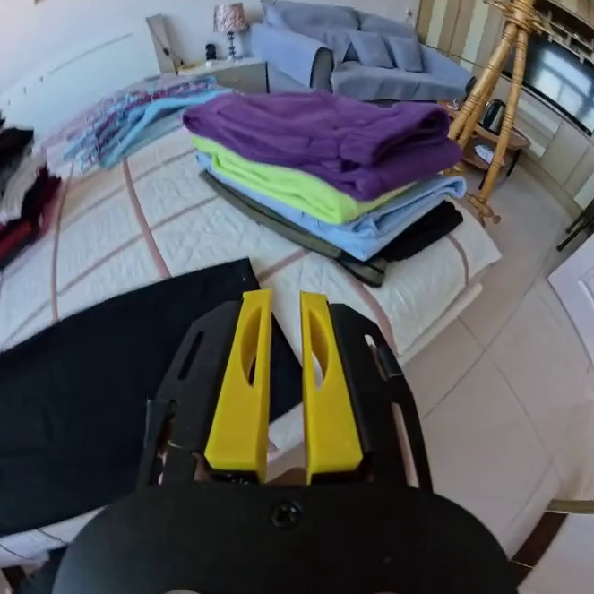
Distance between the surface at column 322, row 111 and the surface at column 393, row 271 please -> approx. 21.6 cm
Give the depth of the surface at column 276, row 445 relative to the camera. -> approx. 25.1 cm
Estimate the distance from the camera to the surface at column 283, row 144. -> approx. 22.5 cm
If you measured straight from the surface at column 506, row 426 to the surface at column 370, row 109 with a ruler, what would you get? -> approx. 114.9 cm
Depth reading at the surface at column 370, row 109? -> approx. 23.6 cm
